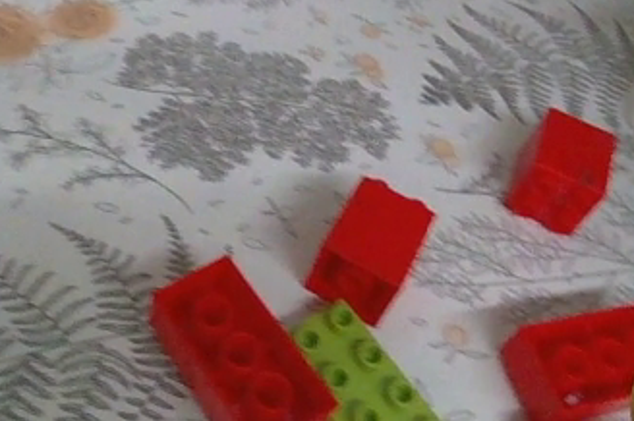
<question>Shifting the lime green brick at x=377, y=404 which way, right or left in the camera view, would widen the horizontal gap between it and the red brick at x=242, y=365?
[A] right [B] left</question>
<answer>[A]</answer>
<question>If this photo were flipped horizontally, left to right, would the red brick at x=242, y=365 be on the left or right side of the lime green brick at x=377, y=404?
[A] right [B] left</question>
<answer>[A]</answer>
